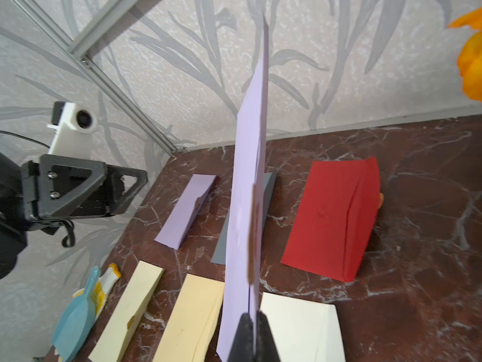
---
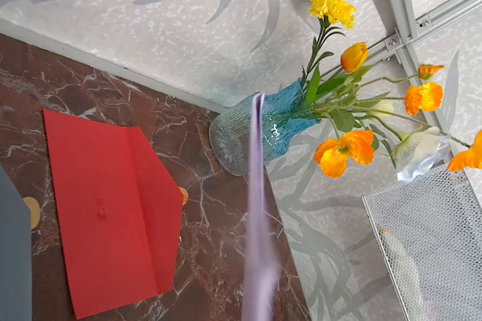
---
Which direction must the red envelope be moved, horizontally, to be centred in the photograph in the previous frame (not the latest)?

Left.

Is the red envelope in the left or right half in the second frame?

Left.

